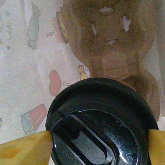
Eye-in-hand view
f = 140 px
Prompt: In the end effector's frame, what displacement reaches the takeout coffee located at 100,119? Tell me briefly.
Response: Shift 0 millimeters to the right, 15 millimeters up and 1 millimeter back.

